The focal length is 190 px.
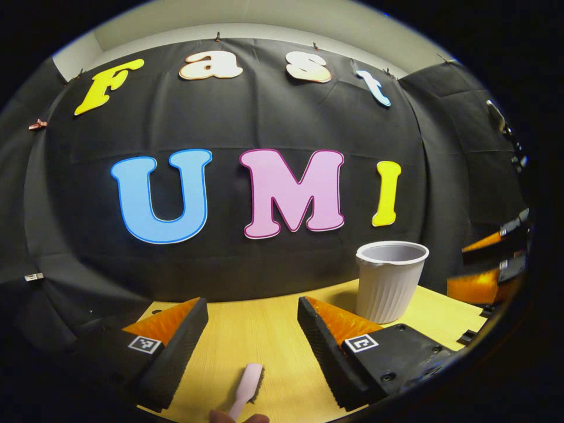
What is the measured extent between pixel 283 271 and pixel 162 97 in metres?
0.782

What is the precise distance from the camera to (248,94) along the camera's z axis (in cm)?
49.4

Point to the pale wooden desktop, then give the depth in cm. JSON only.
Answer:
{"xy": [259, 335], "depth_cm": 43.2}

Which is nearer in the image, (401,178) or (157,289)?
(157,289)

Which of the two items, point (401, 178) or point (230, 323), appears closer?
point (230, 323)

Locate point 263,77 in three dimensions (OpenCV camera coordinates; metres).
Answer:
(-0.035, -0.538, 0.502)

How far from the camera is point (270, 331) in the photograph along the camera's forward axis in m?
0.452

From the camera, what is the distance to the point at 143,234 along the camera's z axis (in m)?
0.438

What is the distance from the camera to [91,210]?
0.366 metres

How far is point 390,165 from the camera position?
2.324ft

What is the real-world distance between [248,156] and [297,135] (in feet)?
0.593

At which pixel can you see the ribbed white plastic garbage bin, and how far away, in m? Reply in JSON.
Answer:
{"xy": [389, 282], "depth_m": 0.410}

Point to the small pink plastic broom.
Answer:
[248, 388]

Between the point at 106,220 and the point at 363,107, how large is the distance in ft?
3.540

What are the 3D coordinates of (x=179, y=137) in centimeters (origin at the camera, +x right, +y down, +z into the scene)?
(-28.5, -24.8, 44.5)

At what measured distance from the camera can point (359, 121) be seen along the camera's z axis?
62.8 cm

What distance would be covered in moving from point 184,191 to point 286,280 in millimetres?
476

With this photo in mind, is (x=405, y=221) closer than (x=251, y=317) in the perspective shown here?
No

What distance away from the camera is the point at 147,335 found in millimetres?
58

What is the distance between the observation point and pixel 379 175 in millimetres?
685
